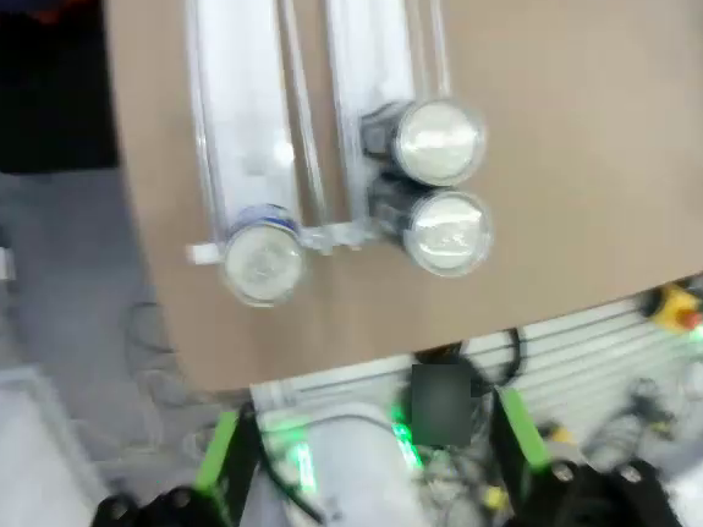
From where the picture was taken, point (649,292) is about 67.2 cm away.
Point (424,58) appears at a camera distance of 37.9 cm.
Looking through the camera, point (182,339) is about 40.5 cm away.
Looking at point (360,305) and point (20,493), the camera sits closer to point (360,305).
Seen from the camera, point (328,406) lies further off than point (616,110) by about 17.0 cm.
